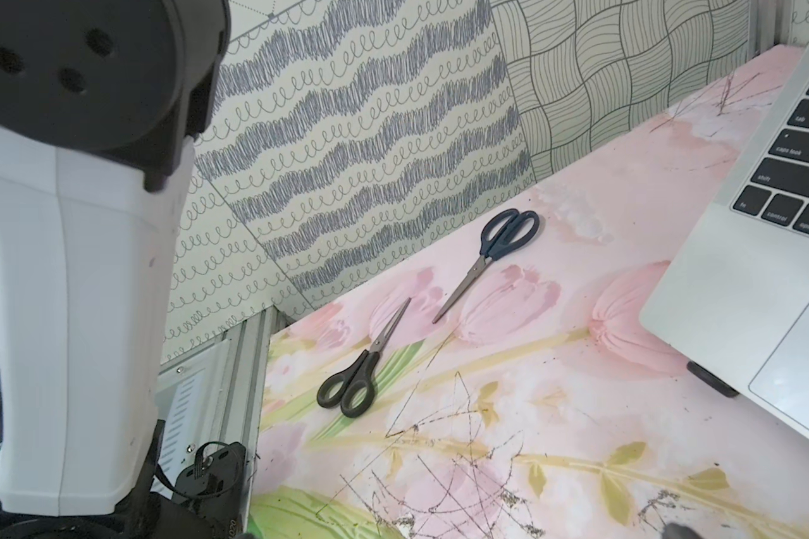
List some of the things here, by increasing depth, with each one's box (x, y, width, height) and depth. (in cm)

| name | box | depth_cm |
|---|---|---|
| black scissors | [316, 298, 96, 120] | 40.1 |
| black scissors | [433, 208, 108, 115] | 45.9 |

